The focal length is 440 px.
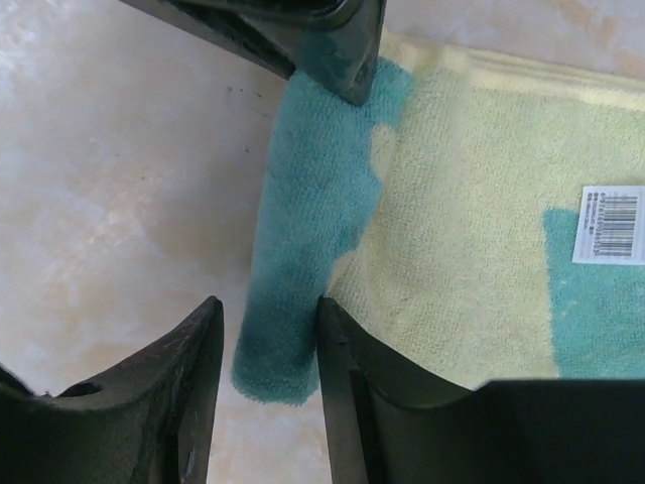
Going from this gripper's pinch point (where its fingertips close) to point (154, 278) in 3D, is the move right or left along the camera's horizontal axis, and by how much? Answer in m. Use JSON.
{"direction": "left", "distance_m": 0.044}

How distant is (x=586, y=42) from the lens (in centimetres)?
18.0

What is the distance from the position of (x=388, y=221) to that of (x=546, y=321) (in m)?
0.082

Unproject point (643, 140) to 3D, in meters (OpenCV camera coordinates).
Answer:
(0.133, -0.042, 0.192)

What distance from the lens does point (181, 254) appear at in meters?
0.155

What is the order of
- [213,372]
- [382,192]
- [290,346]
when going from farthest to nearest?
[382,192] → [290,346] → [213,372]

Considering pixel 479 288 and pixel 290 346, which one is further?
pixel 479 288

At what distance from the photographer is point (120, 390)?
6.9 centimetres

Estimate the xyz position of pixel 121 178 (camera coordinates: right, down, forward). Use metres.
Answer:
(-0.070, -0.022, 0.145)

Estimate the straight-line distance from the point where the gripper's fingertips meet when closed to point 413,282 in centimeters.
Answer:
6.0

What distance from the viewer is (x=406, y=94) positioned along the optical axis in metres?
0.157

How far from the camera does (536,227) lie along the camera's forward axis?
0.606 feet

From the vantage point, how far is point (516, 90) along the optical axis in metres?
0.176

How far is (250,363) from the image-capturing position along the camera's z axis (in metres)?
0.140

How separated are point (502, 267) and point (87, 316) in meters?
0.162

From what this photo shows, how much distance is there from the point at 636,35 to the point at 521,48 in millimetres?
51

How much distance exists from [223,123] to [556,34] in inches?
5.26

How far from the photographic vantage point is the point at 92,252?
0.147m

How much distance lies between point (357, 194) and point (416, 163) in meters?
0.036

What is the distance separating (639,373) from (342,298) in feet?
0.450

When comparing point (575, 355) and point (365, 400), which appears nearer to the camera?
point (365, 400)

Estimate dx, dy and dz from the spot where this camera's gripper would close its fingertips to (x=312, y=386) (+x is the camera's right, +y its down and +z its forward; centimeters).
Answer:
(1.4, 2.8, 0.1)

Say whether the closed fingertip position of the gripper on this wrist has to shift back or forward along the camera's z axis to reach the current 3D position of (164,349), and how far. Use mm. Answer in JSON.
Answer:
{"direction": "back", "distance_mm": 55}

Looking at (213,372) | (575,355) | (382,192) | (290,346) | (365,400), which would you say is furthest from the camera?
(575,355)

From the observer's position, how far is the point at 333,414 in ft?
0.341

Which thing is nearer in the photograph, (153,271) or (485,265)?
(153,271)

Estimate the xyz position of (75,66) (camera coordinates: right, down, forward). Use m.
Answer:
(-0.081, -0.058, 0.135)
